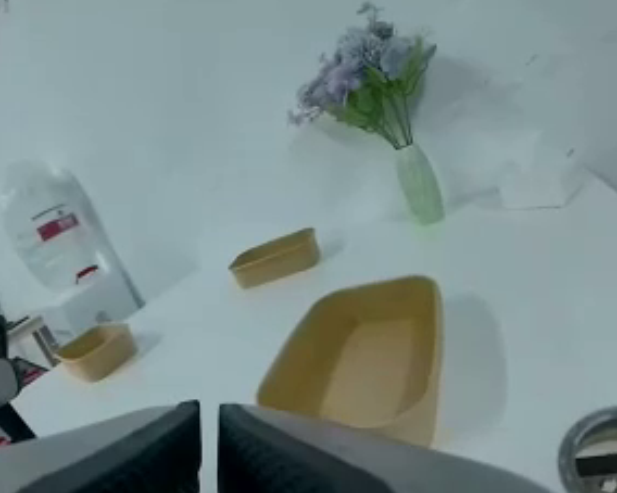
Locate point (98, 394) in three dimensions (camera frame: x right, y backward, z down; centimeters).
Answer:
(-29.0, -38.3, 22.2)

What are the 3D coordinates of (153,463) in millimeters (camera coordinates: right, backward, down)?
(-39, -74, 62)

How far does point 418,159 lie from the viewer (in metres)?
0.530

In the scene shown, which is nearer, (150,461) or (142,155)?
(150,461)

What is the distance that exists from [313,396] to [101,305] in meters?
1.095

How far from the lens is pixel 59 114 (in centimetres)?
94.3

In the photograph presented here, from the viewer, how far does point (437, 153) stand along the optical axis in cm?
58.6

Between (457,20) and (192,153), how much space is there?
0.642m

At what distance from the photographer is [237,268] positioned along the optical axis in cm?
60.5

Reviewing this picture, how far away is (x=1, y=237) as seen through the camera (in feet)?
5.897

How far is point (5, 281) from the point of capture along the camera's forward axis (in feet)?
7.261

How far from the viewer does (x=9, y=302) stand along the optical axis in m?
2.471

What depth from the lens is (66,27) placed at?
2.511 feet

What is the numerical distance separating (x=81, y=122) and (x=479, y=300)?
1.217m

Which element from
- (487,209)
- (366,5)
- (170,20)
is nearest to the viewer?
(366,5)

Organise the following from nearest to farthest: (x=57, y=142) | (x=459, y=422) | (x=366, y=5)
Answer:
(x=459, y=422) → (x=366, y=5) → (x=57, y=142)

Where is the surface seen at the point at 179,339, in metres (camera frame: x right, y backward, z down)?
(-0.202, -0.489, 0.155)

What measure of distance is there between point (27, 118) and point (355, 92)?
147.5 cm

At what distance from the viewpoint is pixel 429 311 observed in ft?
0.992

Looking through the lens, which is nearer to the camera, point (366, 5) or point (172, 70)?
point (366, 5)

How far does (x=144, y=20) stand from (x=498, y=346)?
0.957 meters

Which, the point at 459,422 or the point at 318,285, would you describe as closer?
the point at 459,422

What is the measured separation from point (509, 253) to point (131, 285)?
4.008 ft
